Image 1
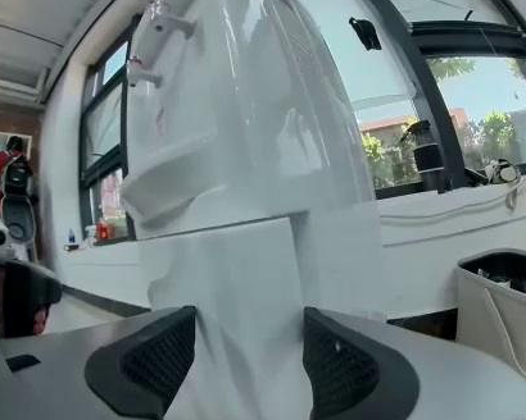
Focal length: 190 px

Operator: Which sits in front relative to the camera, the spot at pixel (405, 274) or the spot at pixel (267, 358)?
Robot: the spot at pixel (267, 358)
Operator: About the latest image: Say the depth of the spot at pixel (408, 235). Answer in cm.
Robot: roughly 38.4 cm
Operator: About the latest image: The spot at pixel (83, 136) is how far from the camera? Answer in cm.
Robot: roughly 148.8 cm
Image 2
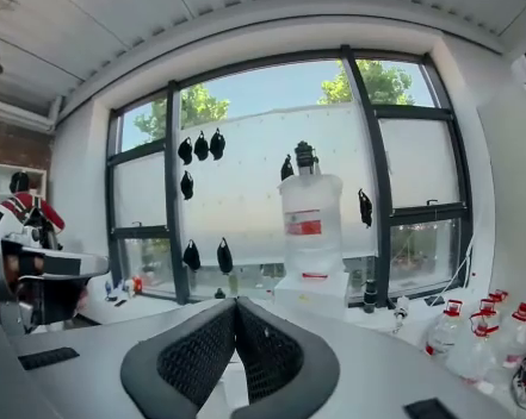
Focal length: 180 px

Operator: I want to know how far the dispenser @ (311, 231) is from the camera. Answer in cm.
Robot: roughly 72.8 cm
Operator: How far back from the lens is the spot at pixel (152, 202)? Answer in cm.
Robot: roughly 151.2 cm
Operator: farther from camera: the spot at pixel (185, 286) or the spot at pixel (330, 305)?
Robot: the spot at pixel (185, 286)
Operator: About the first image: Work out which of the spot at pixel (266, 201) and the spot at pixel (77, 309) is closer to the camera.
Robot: the spot at pixel (266, 201)
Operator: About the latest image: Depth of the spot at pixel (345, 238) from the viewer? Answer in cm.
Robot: roughly 133.7 cm
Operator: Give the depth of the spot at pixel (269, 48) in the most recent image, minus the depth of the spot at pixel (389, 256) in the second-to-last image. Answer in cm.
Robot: 88.6 cm
